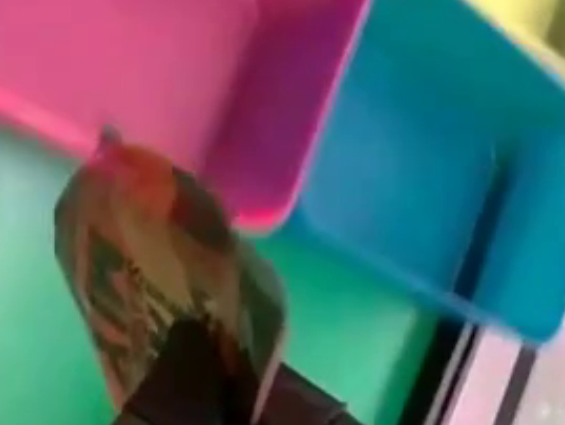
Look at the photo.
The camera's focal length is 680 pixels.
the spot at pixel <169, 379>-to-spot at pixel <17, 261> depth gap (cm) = 19
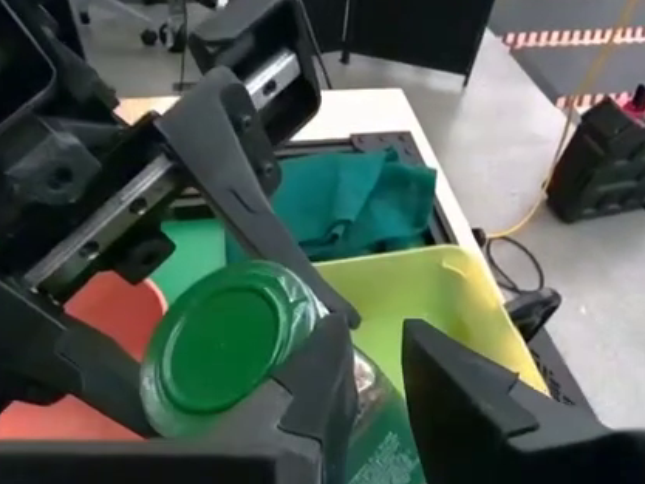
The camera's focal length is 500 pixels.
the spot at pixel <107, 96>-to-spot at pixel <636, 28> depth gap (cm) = 258
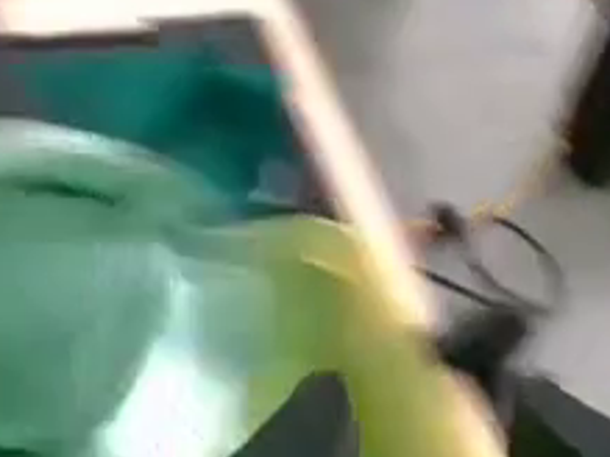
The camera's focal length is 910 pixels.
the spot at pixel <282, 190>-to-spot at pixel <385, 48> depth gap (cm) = 165
